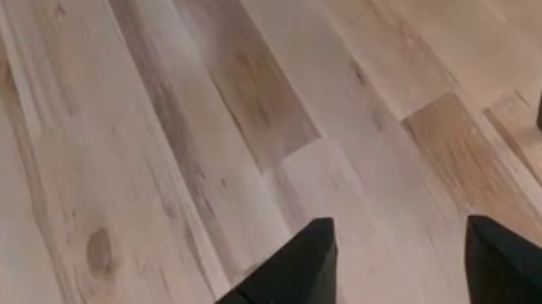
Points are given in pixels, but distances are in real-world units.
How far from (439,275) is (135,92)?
0.794 feet

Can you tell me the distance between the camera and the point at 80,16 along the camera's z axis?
1.487 feet

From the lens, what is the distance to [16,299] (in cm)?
36.2

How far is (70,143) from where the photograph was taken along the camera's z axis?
40.1cm

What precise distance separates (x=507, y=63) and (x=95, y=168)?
27.3 cm

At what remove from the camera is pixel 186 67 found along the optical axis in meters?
0.396

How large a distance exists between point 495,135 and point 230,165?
16.2cm

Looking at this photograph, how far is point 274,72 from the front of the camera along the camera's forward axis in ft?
1.216

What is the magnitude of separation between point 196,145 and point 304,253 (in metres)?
0.285

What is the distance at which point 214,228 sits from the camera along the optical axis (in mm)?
337

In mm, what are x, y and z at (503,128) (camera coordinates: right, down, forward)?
(134, -14, 302)

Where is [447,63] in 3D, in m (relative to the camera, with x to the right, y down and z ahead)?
(0.110, -0.055, 0.331)

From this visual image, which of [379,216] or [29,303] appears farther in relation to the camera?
[29,303]

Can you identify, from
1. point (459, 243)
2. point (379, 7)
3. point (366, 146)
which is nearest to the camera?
point (459, 243)

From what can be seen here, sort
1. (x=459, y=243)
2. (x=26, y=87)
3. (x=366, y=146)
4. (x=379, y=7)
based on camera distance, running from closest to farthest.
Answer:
(x=459, y=243) → (x=366, y=146) → (x=379, y=7) → (x=26, y=87)

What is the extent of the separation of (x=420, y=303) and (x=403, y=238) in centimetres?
3.6

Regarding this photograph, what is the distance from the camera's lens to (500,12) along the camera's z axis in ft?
1.093

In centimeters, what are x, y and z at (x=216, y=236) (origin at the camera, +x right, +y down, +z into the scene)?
(-3.0, 5.0, 33.5)

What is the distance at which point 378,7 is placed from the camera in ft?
1.197

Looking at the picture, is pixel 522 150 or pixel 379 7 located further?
pixel 379 7

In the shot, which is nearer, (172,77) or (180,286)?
(180,286)

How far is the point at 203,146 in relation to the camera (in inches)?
14.34

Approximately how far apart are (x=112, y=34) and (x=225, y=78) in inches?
4.24
